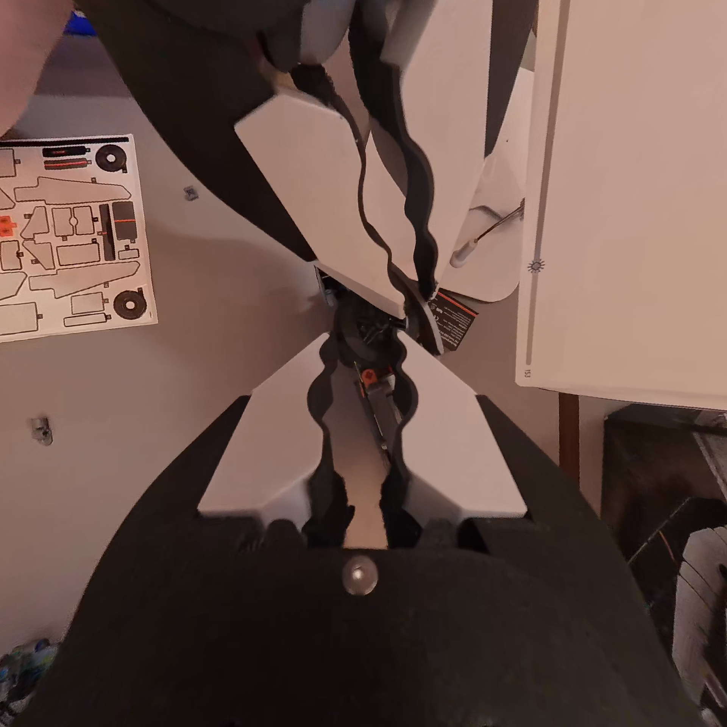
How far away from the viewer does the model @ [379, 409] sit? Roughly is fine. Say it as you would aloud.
one hundred fifty-nine millimetres

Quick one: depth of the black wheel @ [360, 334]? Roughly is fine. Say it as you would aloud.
one hundred forty-seven millimetres

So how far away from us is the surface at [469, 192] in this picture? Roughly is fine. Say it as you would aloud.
one hundred three millimetres

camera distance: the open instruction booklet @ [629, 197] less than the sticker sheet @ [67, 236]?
yes

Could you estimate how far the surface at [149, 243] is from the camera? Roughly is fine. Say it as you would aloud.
two hundred fifty-five millimetres

